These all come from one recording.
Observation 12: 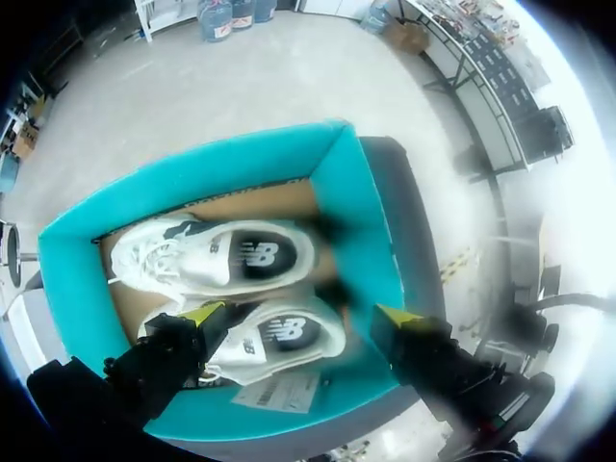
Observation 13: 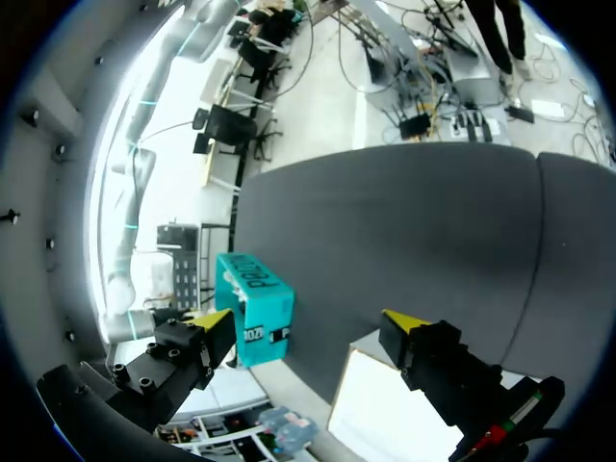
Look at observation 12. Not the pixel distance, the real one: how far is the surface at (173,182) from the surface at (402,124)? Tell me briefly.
About 1703mm apart.

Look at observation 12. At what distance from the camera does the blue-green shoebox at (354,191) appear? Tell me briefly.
196mm.

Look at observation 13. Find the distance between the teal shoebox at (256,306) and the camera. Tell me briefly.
Looks like 530mm.

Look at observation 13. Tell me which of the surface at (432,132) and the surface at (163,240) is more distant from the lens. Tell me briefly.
The surface at (163,240) is the farther one.

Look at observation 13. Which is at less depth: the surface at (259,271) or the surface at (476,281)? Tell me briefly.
It's the surface at (476,281).

